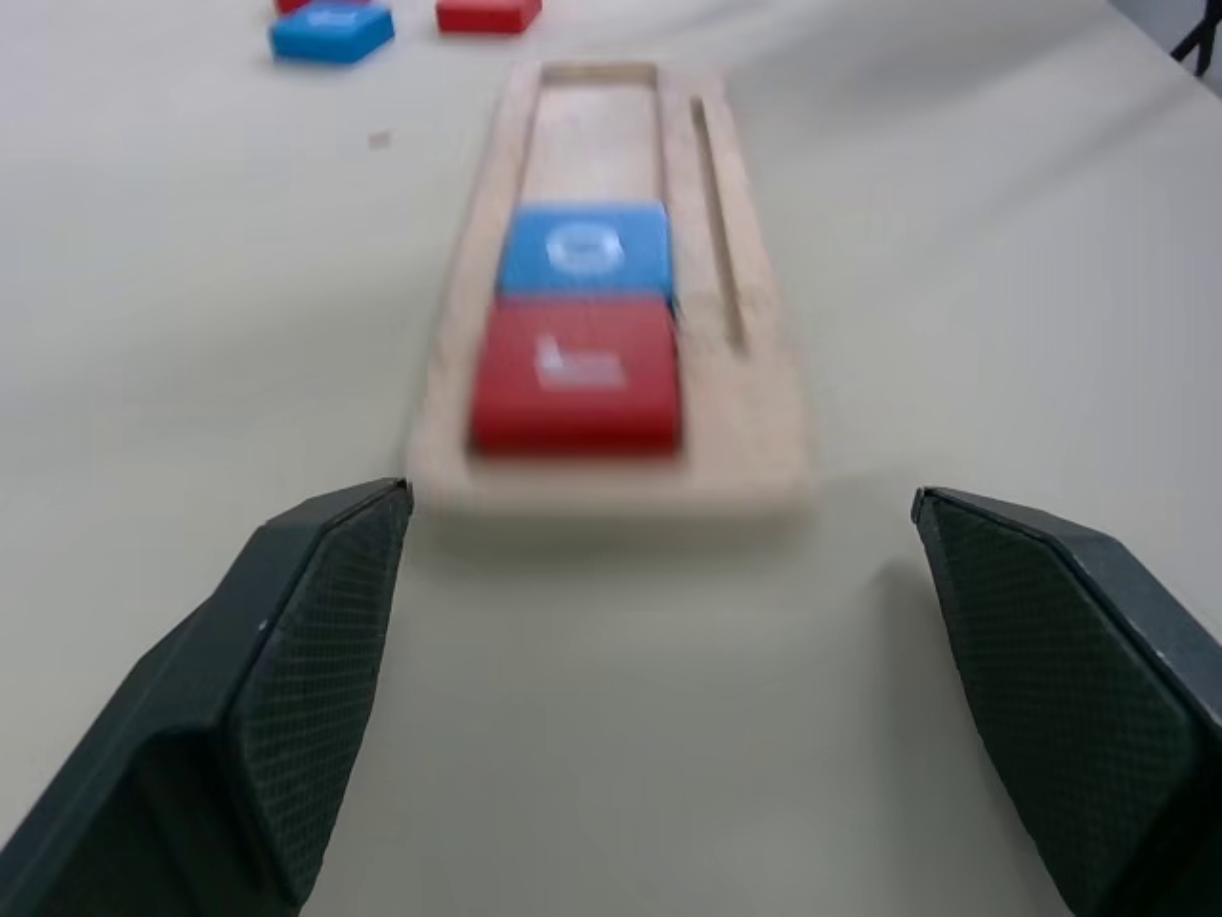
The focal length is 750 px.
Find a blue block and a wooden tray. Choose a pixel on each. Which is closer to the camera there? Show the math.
Blue block: at (587, 251), depth: about 12.7 cm
Wooden tray: at (608, 480), depth: about 10.1 cm
Compare the depths: 10.1 < 12.7
Answer: wooden tray
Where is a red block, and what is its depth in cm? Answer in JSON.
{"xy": [575, 375], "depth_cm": 10.5}
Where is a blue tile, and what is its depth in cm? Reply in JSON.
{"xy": [335, 29], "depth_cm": 23.4}
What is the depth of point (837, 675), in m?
0.093
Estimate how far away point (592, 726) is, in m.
0.089
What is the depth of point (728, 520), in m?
0.100
